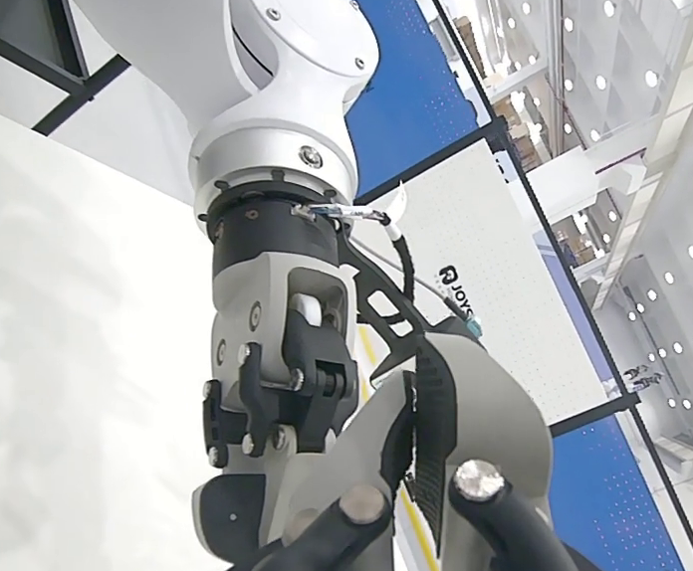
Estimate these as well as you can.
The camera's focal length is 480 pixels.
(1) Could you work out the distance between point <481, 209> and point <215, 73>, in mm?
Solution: 1259 mm
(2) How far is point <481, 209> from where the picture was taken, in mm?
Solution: Its depth is about 1403 mm.
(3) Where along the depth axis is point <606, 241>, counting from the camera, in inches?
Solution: The depth is 169.3 in.
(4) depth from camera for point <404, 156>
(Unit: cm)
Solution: Close to 150.3 cm.
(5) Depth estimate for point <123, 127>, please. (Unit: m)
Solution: Roughly 1.612 m.
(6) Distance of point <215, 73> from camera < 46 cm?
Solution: yep
